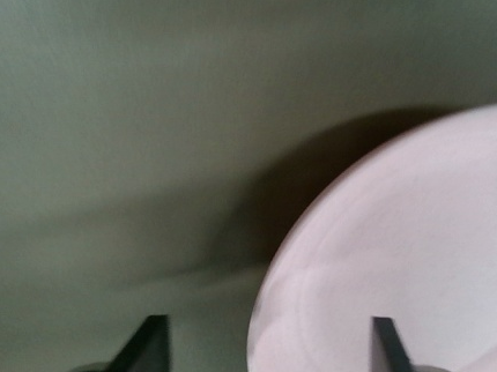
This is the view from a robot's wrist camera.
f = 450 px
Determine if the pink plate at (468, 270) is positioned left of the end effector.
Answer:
no
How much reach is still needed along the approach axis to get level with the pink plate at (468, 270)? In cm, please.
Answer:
6.0
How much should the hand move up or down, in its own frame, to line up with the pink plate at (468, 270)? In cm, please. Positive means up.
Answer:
1.3
